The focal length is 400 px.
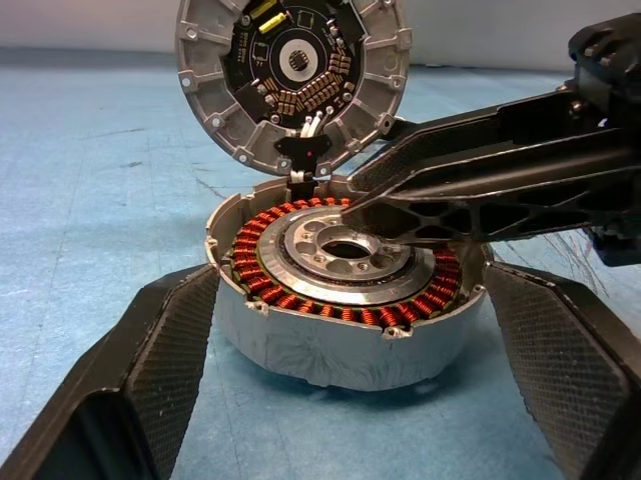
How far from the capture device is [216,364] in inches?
5.17

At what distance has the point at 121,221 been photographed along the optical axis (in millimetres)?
190

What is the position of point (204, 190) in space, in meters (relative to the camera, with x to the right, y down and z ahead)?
(-0.065, -0.029, 0.222)

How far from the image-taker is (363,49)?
0.483ft

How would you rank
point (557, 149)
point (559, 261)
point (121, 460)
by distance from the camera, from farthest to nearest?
point (559, 261) → point (557, 149) → point (121, 460)

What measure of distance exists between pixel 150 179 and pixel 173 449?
18.5 centimetres

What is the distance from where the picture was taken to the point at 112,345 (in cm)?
6.5

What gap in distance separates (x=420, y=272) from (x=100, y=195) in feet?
0.57

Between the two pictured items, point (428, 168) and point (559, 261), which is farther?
point (559, 261)

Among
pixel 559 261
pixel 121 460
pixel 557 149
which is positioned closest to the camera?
pixel 121 460

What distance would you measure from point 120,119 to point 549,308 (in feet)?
1.04

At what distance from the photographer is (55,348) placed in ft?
0.42

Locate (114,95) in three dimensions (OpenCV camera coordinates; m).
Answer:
(-0.182, -0.131, 0.347)

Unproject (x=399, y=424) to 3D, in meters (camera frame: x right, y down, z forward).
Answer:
(0.024, 0.055, 0.118)

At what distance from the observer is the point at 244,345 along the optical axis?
4.72 inches

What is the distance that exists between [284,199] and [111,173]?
12.6 centimetres

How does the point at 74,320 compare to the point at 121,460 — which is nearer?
the point at 121,460

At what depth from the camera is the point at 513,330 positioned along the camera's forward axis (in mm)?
90

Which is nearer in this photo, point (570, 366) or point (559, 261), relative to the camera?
point (570, 366)

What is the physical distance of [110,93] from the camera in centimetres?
35.1

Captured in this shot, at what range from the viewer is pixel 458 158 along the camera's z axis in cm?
10.4

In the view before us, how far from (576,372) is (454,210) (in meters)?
0.05

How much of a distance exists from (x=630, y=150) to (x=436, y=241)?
51mm
